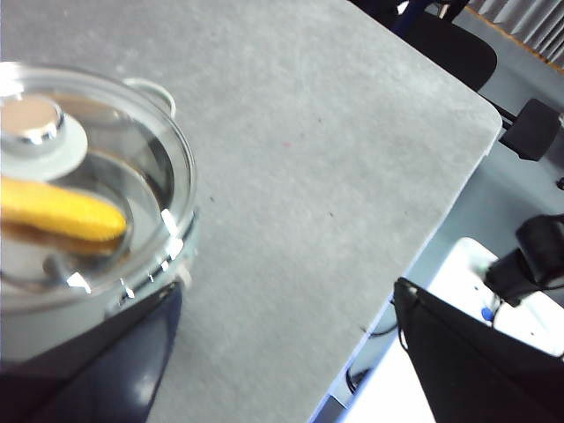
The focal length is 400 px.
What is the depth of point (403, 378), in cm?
46.0
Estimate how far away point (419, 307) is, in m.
0.111
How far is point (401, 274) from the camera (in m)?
0.535
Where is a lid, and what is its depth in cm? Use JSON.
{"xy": [112, 153], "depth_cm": 42.9}
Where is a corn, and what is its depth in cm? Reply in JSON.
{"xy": [48, 207], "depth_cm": 31.3}
